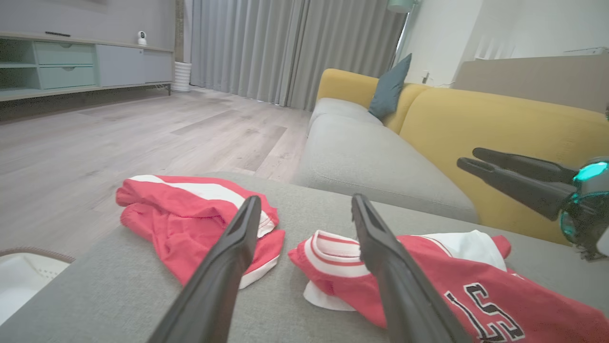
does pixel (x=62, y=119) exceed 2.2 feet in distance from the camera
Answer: yes
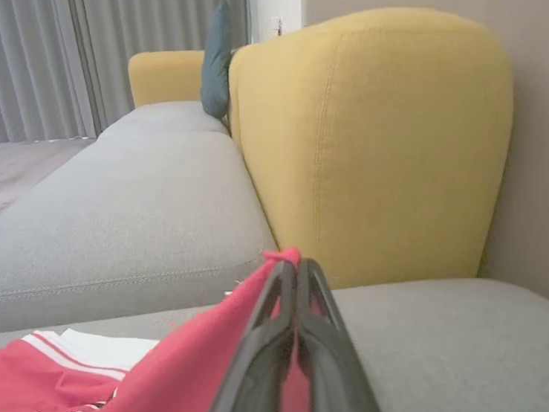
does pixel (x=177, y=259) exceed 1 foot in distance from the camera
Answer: yes
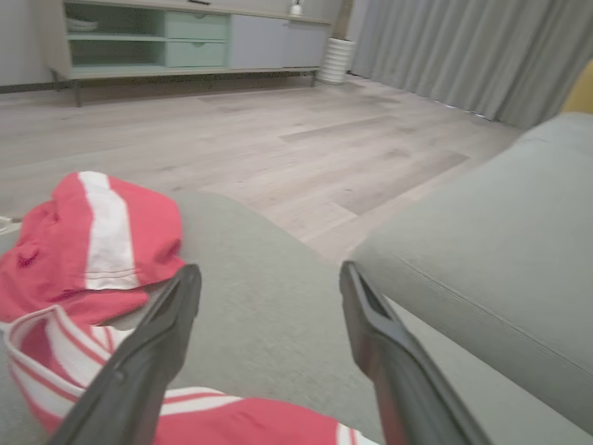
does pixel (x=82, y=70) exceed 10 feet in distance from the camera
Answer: no
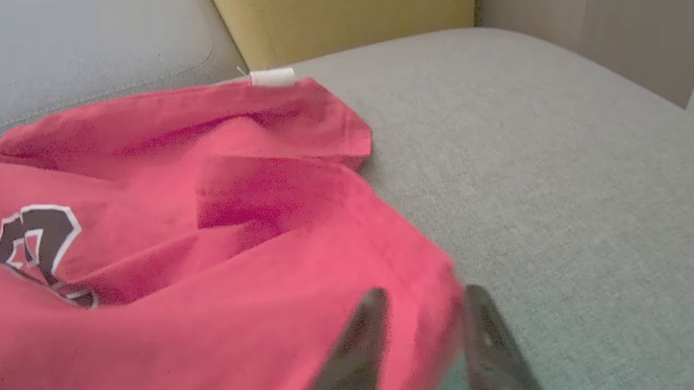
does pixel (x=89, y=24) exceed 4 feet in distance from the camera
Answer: no
